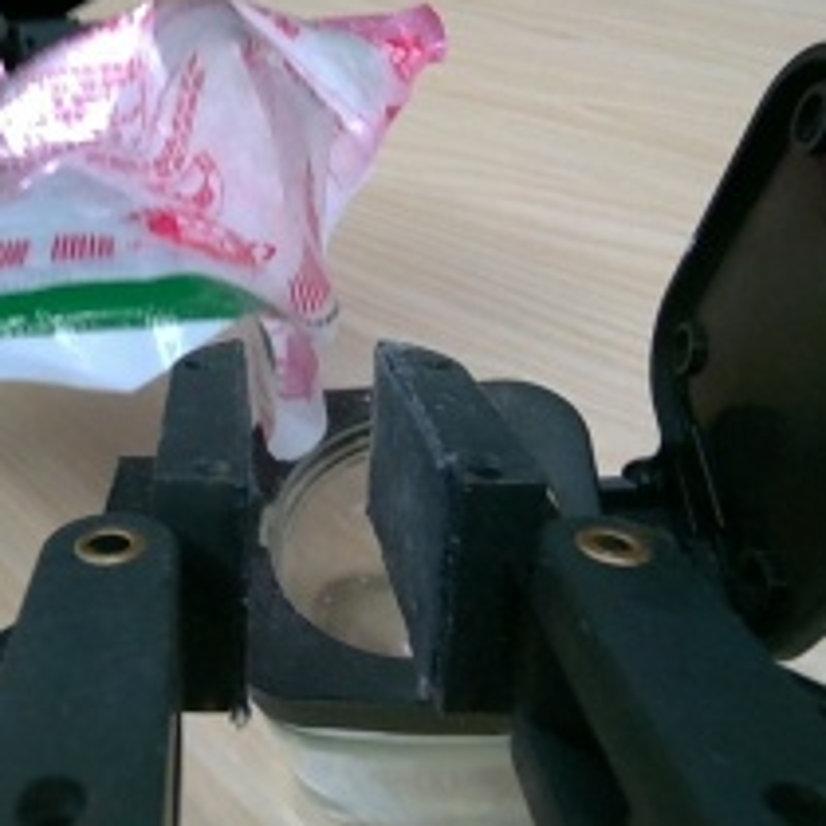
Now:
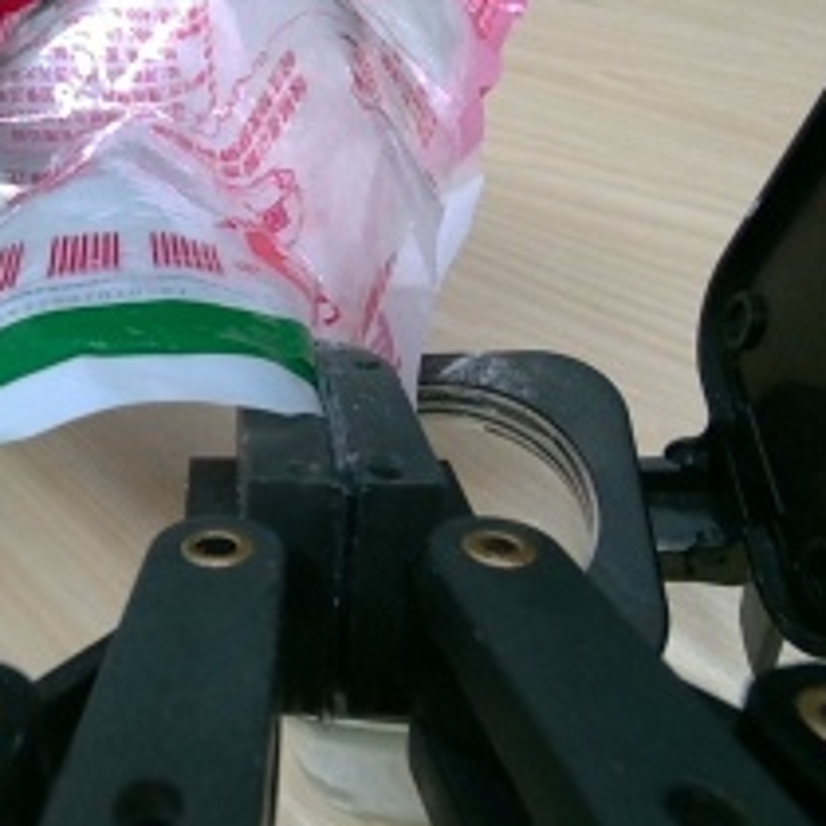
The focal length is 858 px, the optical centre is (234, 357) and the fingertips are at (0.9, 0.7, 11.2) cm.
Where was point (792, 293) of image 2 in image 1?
[727, 323]
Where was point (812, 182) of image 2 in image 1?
[738, 221]
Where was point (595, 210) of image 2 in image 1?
[576, 239]
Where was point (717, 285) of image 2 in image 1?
[664, 315]
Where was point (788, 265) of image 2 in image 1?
[723, 297]
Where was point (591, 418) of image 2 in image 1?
[556, 442]
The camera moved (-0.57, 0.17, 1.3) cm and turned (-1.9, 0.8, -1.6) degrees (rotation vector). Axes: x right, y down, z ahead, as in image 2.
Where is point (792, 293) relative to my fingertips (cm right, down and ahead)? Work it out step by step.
Match in image 1: (727, 323)
Lens distortion: small
With the camera's turn undone = (727, 323) rotated by (1.9, -0.8, 1.6) degrees = (713, 308)
Shift in x = 713 − 792 = -79 px
Pixels from centre = 713 − 234 = 479 px
Depth = (focal length × move right − pixels from centre × move ahead) ÷ shift = (858 × (-0.57) − 479 × 1.3) ÷ (-79) = (-489.06 − 622.7) ÷ (-79) = -1111.76 ÷ (-79) = 14.1 cm
Right of the camera = (x − centre x) × depth ÷ focal length = (792 − 234) × 14.1 ÷ 858 = 9.2 cm
Down from the camera = (y − centre y) × depth ÷ focal length = (293 − 357) × 14.1 ÷ 858 = -1.1 cm
From the fingertips = (right, down, depth) − fingertips = (9.2, -1.1, 14.1) − (0.9, 0.7, 11.2) = (8.3, -1.8, 2.9) cm
If I closed now, would that point be between the fingertips? no
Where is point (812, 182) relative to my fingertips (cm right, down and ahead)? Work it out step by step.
Match in image 1: (738, 221)
Lens distortion: small
With the camera's turn undone = (738, 221) rotated by (1.9, -0.8, 1.6) degrees = (729, 207)
Shift in x = 729 − 812 = -83 px
Pixels from centre = 729 − 234 = 495 px
Depth = (focal length × move right − pixels from centre × move ahead) ÷ shift = (858 × (-0.57) − 495 × 1.3) ÷ (-83) = (-489.06 − 643.5) ÷ (-83) = -1132.56 ÷ (-83) = 13.6 cm
Right of the camera = (x − centre x) × depth ÷ focal length = (812 − 234) × 13.6 ÷ 858 = 9.2 cm
Down from the camera = (y − centre y) × depth ÷ focal length = (182 − 357) × 13.6 ÷ 858 = -2.8 cm
From the fingertips = (right, down, depth) − fingertips = (9.2, -2.8, 13.6) − (0.9, 0.7, 11.2) = (8.3, -3.5, 2.4) cm
If I closed now, would that point be between the fingertips? no
